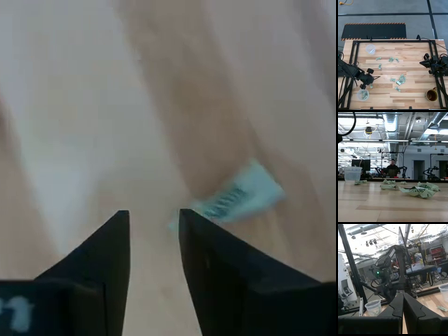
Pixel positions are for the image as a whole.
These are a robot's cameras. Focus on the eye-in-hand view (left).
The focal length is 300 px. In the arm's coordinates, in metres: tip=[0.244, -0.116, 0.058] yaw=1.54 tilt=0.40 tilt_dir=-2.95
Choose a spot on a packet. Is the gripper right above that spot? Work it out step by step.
Packet: pixel (236, 198)
Where the gripper would land: (159, 209)
Gap right in the picture ≈ 0.044 m
Gap up in the picture ≈ 0.006 m
Picture right, in the arm's axes = (cos(yaw), sin(yaw)) = (cos(1.54), sin(1.54)) = (0.031, 1.000)
Picture up, in the arm's axes = (-sin(yaw), cos(yaw)) = (-1.000, 0.031)
Move = gap right × picture right + gap up × picture up = 0.044 × (0.031, 1.000) + 0.006 × (-1.000, 0.031) = (-0.005, 0.044) m
New position = tip + move = (0.244, -0.116) + (-0.005, 0.044) = (0.239, -0.072) m
Length of the move = √((-0.005)² + 0.044²) = 0.044 m
Lined up (within 0.02 m)? 0.044 ≥ 0.02, so no
